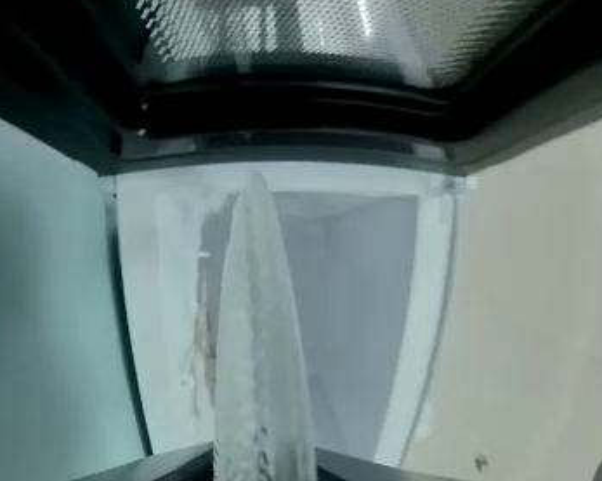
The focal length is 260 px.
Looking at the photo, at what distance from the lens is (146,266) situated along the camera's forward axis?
0.158 m

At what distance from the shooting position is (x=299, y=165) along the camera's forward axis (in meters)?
0.171

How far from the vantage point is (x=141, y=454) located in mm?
149

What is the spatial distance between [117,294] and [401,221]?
0.222 m

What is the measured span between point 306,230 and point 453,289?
27.2cm

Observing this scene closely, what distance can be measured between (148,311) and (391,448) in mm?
232

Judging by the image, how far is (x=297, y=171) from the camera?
0.172m

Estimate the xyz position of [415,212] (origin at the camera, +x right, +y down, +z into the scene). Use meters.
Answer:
(0.078, -0.021, 0.185)

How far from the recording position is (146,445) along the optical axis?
16.0 cm

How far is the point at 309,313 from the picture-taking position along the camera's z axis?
437 mm

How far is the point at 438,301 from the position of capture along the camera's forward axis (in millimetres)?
181

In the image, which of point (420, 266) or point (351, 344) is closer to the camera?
point (420, 266)

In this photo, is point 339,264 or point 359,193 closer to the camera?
point 359,193

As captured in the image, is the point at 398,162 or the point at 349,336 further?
the point at 349,336

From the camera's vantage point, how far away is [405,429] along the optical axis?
0.182 meters

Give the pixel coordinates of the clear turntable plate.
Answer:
(259, 443)

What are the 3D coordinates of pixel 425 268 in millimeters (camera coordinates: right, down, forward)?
(86, 16, 180)

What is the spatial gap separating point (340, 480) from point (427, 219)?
0.162 meters
